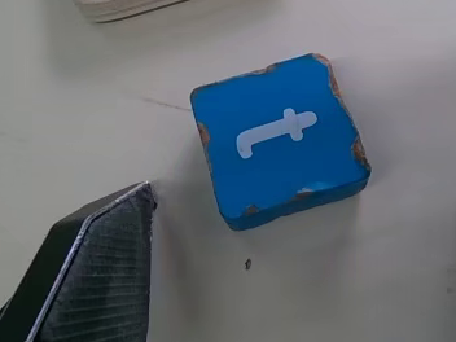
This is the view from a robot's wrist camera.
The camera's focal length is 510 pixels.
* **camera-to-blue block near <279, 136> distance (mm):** 107
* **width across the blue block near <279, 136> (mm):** 31
